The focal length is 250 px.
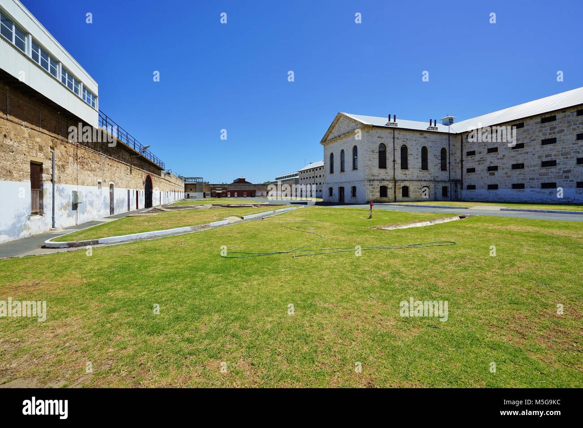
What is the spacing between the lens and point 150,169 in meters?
33.5

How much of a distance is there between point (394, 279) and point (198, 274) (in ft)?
14.0

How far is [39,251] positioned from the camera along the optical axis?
7.93 m

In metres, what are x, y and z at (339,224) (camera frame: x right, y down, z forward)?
(2.58, 0.59, 13.29)

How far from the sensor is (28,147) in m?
10.8

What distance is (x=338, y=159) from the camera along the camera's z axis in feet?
134

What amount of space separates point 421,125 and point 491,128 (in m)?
9.75

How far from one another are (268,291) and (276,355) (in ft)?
6.13

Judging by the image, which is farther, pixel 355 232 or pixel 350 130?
pixel 350 130

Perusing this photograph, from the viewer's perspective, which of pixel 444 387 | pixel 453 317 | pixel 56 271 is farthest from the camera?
pixel 56 271

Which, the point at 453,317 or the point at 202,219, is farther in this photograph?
the point at 202,219

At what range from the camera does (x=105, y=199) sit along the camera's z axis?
61.9ft

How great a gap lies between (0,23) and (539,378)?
20.9m

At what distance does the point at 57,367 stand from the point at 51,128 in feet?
49.2

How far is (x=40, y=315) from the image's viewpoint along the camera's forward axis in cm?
375

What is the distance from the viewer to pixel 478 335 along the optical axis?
3090 mm

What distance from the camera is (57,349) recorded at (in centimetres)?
291

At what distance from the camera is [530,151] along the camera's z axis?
2938cm

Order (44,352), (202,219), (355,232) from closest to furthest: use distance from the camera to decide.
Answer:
(44,352), (355,232), (202,219)

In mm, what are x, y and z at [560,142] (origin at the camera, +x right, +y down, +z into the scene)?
(29314, -7848, 26844)

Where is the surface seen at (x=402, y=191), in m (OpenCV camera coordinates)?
(16.24, -3.25, 36.03)

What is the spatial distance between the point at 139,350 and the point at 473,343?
3.93 meters
